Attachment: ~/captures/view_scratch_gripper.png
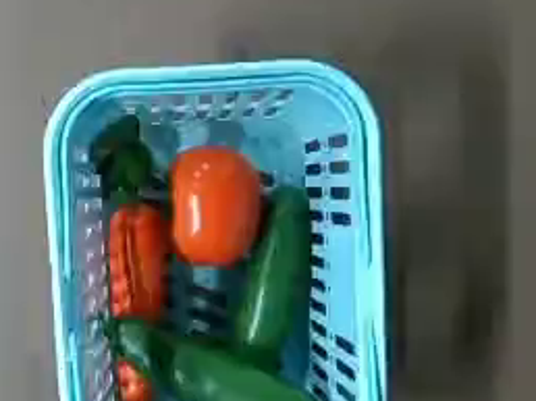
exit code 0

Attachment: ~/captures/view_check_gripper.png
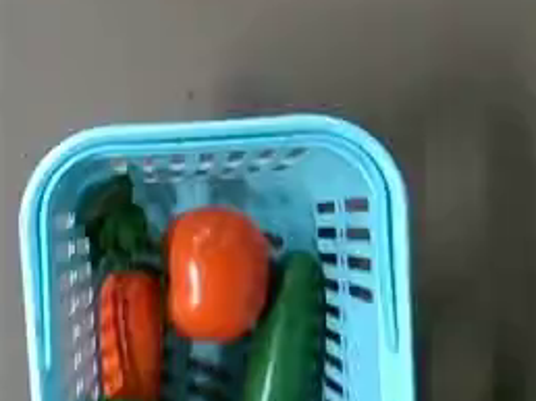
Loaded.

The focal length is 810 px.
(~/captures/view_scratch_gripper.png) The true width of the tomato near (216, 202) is 0.063 meters.
